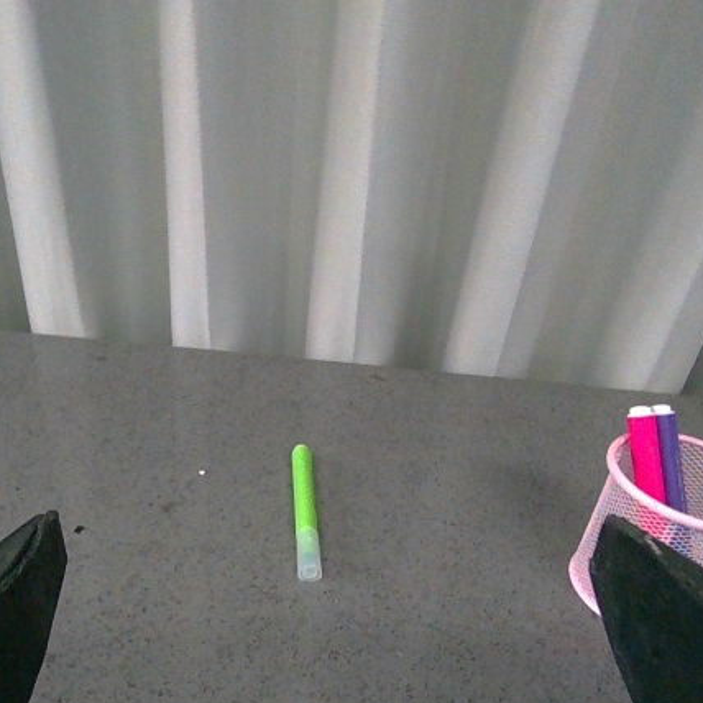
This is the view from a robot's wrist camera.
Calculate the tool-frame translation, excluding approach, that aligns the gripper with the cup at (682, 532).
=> To line the gripper up with the cup at (682, 532) in its own frame, it should move 22.2 cm to the right and 17.1 cm down.
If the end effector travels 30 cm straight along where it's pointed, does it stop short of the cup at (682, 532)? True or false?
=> False
